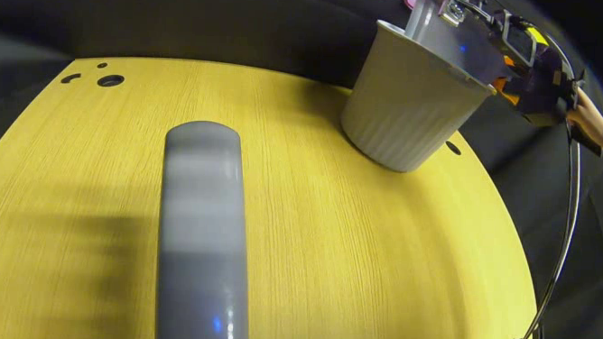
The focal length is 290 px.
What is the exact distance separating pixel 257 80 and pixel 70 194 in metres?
0.44

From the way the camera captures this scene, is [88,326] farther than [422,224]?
No

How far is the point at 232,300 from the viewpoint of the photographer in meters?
0.10

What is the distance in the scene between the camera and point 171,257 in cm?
10.1

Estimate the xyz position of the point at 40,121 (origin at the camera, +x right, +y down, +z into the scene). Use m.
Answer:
(-0.409, -0.125, 0.331)

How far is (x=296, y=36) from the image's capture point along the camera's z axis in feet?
1.78

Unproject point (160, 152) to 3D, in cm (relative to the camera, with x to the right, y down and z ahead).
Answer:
(-18.7, -3.2, 35.9)

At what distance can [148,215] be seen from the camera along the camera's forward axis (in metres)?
0.29

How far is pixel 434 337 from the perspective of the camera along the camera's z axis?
31.6 cm

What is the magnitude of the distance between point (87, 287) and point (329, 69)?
0.64 m

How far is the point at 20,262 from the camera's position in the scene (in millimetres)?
182

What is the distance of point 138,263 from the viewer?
0.24m

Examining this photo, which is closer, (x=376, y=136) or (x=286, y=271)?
(x=286, y=271)

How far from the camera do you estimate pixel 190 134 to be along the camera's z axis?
5.47 inches

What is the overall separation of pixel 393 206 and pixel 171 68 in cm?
51.5

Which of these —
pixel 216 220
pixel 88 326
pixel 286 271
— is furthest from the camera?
pixel 286 271

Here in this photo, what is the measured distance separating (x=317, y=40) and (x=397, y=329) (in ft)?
1.91

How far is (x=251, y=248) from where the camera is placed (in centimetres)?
30.7

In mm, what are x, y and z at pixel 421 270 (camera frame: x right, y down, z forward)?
(189, 152, 384)

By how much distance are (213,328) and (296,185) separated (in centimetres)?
31.7

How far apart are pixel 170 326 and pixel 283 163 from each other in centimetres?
34.8

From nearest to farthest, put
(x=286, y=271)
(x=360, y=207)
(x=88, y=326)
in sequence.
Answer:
(x=88, y=326) < (x=286, y=271) < (x=360, y=207)

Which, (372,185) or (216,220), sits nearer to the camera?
(216,220)
